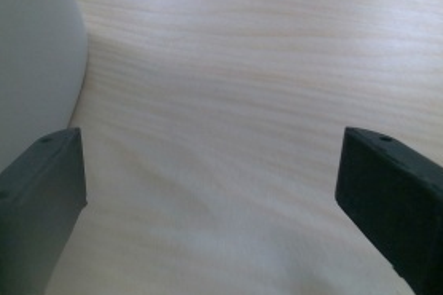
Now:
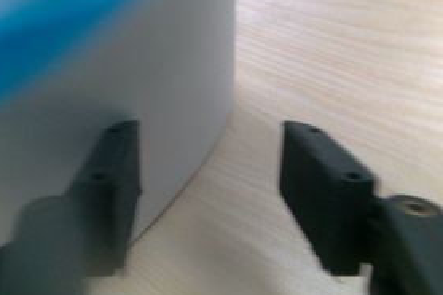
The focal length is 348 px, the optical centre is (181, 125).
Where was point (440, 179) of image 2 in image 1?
[201, 155]
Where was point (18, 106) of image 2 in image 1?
out of view
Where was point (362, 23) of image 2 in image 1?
[159, 8]
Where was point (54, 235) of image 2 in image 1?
on the gripper
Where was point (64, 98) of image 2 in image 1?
out of view
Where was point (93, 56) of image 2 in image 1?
out of view
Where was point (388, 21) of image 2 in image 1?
[182, 4]
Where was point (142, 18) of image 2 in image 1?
out of view
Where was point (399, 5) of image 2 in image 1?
out of view
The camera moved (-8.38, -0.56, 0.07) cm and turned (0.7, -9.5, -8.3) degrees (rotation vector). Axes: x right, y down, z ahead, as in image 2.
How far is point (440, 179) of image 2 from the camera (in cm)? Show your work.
Match in image 1: (201, 155)
Lens distortion: small
Corrected for the turn = (201, 155) rotated by (-0.7, 9.5, 8.3) degrees = (255, 167)
Disparity in x = 255 - 440 = -185 px
Pixels from centre = 255 - 181 = 74 px
Depth = (focal length · move right - pixels from centre · move ahead) / disparity = (348 · (-8.38) - 74 · 0.07) / (-185) = (-2916.24 - 5.18) / (-185) = -2921.42 / (-185) = 15.8 cm
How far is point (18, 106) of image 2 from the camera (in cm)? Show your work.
Match in image 1: out of view, so can't triangulate
Depth by eye ≈ 8.4 cm
